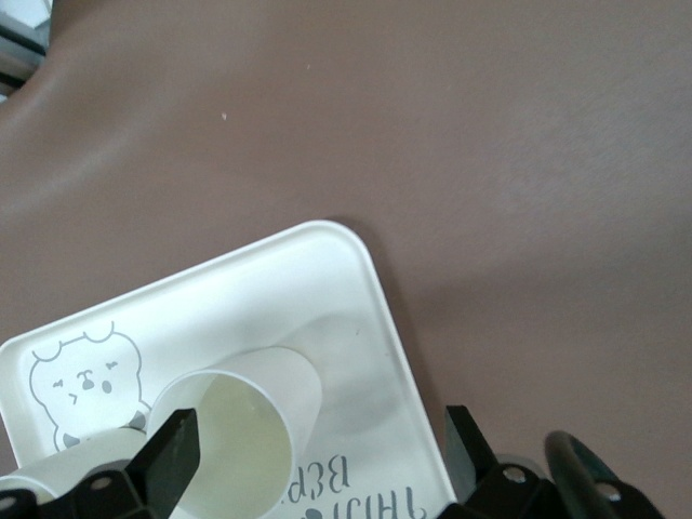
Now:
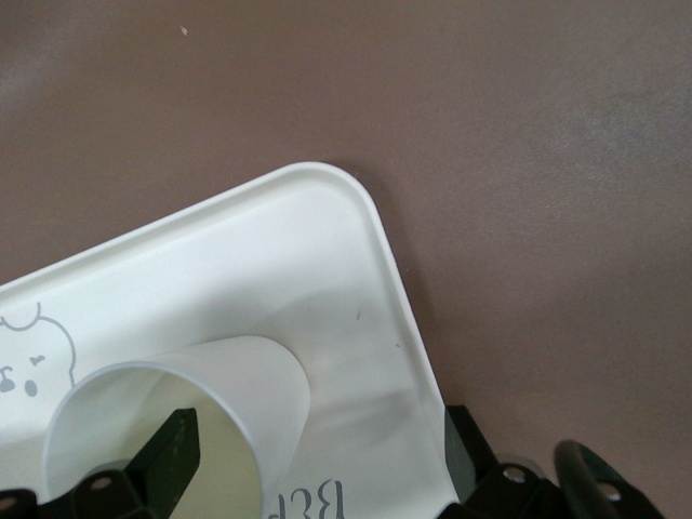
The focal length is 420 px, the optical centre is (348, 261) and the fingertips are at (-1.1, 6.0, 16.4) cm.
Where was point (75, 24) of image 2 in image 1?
[142, 111]
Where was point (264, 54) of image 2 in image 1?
[284, 135]
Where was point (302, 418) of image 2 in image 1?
[316, 409]
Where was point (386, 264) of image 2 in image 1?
[377, 295]
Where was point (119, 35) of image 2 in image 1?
[175, 119]
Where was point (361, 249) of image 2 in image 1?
[358, 283]
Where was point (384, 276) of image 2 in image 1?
[376, 303]
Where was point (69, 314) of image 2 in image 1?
[136, 330]
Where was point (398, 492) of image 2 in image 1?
[388, 463]
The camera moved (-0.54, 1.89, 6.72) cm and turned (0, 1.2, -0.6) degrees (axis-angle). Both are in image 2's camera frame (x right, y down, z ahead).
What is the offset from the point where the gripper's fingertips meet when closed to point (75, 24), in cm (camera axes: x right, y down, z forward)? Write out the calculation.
In image 1: (142, 111)
Lens distortion: small
Without the rotation = (142, 111) rotated by (0, -1.2, 0.6) degrees = (133, 107)
Parallax in y = 107 - 24 = 83 px
Pixels from centre = 107 - 261 = -154 px
Depth = (focal length * move down - pixels from centre * move ahead) / parallax = (420 * 1.89 - (-154) * 6.72) / 83 = (793.8 - (-1034.88)) / 83 = 1828.68 / 83 = 22.0 cm
Right of the camera ≈ -14.5 cm
Down from the camera ≈ -12.6 cm
Offset = (right, down, depth) - fingertips = (-14.5, -12.6, 22.0) - (-1.1, 6.0, 16.4) = (-13.4, -18.6, 5.6) cm
Between the fingers? no
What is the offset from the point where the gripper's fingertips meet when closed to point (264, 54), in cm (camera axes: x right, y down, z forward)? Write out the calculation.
In image 1: (284, 135)
Lens distortion: small
Without the rotation = (284, 135) rotated by (0, -1.2, 0.6) degrees = (276, 134)
Parallax in y = 134 - 54 = 80 px
Pixels from centre = 134 - 261 = -127 px
Depth = (focal length * move down - pixels from centre * move ahead) / parallax = (420 * 1.89 - (-127) * 6.72) / 80 = (793.8 - (-853.44)) / 80 = 1647.24 / 80 = 20.6 cm
Right of the camera = (x - centre x) * depth / focal length = (264 - 348) * 20.6 / 420 = -4.1 cm
Down from the camera = (y - centre y) * depth / focal length = (54 - 261) * 20.6 / 420 = -10.2 cm
Offset = (right, down, depth) - fingertips = (-4.1, -10.2, 20.6) - (-1.1, 6.0, 16.4) = (-3.0, -16.2, 4.2) cm
Between the fingers? no
